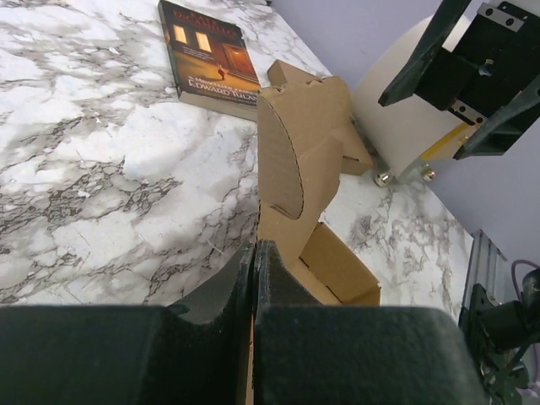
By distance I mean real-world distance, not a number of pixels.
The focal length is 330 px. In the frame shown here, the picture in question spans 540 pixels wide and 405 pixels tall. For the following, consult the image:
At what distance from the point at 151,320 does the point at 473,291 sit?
672 mm

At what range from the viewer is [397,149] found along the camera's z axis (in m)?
0.538

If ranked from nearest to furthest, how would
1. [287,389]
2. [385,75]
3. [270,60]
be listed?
[287,389] → [385,75] → [270,60]

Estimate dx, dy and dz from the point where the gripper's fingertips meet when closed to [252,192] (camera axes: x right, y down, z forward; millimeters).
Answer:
(-16, -35, 236)

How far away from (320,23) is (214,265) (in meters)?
0.711

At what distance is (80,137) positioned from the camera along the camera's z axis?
0.291m

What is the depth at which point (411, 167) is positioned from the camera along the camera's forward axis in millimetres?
531

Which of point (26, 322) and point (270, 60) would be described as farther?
point (270, 60)

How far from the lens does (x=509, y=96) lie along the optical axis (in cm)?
30.2

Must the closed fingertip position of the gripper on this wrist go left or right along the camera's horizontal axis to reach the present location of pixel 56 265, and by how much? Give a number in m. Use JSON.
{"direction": "left", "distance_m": 0.143}

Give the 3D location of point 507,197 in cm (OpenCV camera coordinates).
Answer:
(50.5, -2.1, 70.5)

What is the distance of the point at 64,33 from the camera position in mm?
347

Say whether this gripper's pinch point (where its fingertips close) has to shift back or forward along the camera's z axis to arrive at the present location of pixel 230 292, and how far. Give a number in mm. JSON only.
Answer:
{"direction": "back", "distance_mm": 63}

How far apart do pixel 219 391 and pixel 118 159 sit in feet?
0.936

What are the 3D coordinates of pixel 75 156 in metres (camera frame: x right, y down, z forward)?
(-0.168, -0.043, 0.279)

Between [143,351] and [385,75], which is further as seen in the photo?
[385,75]

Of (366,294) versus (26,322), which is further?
(366,294)

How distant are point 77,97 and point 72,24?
0.377 feet

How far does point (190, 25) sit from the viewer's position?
0.476 m

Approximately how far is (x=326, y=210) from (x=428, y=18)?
0.340 meters

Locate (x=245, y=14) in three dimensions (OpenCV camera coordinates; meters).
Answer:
(-0.055, -0.388, 0.663)

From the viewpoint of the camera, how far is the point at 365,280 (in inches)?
13.62

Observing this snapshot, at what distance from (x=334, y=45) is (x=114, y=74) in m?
0.588

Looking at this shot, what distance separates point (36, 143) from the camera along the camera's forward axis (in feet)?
0.869

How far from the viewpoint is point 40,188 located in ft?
0.813

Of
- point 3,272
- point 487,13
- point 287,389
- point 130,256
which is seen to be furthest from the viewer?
point 487,13

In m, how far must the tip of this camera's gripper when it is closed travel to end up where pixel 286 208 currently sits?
0.049
